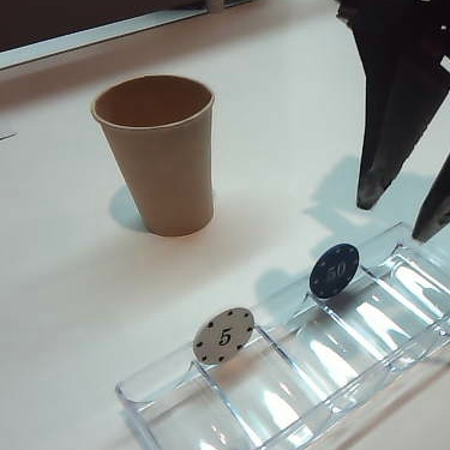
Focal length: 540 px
For the dark blue chip, the stationary target, which direction must the tan paper cup be moved horizontally in the image? -> right
Considering the gripper fingers open to 4 centimeters, is the tan paper cup too wide to fit between them? True or false? -> true
Which direction in the image, down or up, should the dark blue chip be moved toward the tan paper cup? -> up
